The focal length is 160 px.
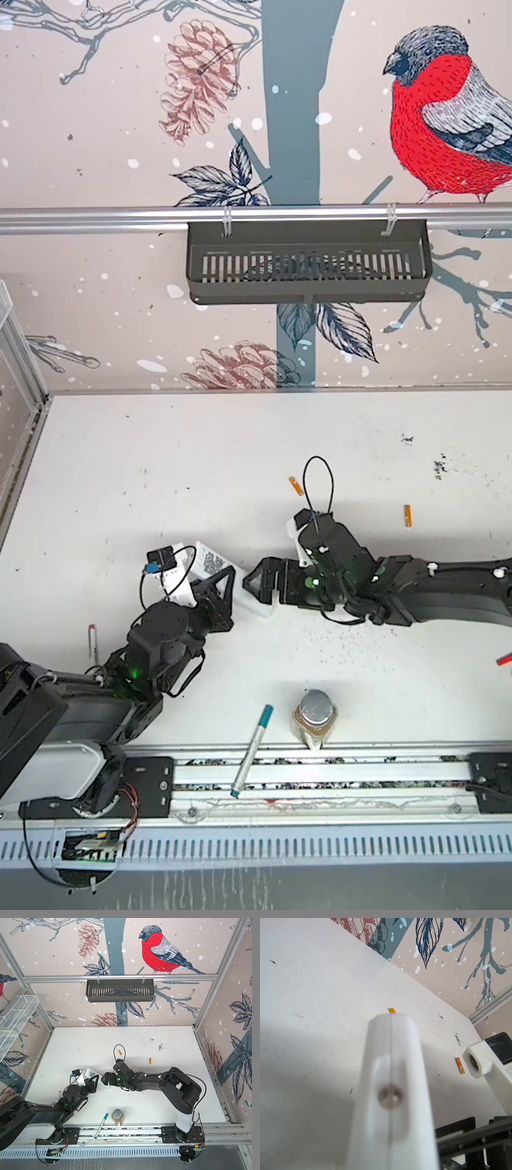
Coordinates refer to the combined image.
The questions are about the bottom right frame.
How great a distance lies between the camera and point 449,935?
0.52 meters

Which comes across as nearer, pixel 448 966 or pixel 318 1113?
pixel 318 1113

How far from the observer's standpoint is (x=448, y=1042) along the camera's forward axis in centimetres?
45.4

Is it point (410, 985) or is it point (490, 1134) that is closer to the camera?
point (490, 1134)

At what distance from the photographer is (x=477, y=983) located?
26.78 inches

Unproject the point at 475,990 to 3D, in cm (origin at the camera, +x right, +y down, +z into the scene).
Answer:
(42.7, -23.7, 70.5)

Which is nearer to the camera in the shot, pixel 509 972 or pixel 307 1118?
pixel 307 1118

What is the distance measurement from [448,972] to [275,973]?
0.60 m

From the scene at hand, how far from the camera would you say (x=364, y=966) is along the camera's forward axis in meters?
0.38

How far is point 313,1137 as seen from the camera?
5.76 inches

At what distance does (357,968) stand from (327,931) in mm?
106

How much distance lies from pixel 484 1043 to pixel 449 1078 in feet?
0.66

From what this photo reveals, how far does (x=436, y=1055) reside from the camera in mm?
367

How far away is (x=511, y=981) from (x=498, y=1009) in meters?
0.13

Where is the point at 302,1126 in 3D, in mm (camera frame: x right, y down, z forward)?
(-72, 67, 146)

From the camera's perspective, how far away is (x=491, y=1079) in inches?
6.34

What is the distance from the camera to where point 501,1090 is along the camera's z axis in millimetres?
152
